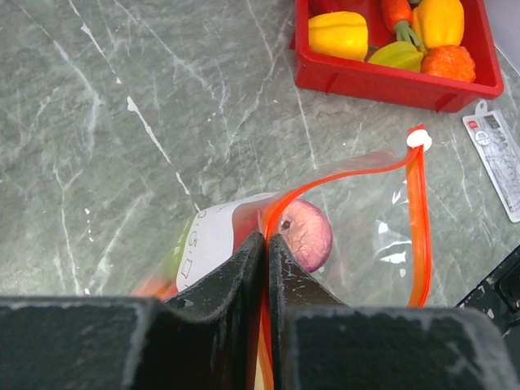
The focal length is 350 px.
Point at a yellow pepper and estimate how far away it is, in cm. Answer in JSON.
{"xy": [437, 26], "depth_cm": 50.6}
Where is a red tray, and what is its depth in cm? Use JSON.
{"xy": [332, 75], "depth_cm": 44.7}
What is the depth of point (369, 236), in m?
0.439
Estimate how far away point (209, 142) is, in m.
0.426
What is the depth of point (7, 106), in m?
0.381
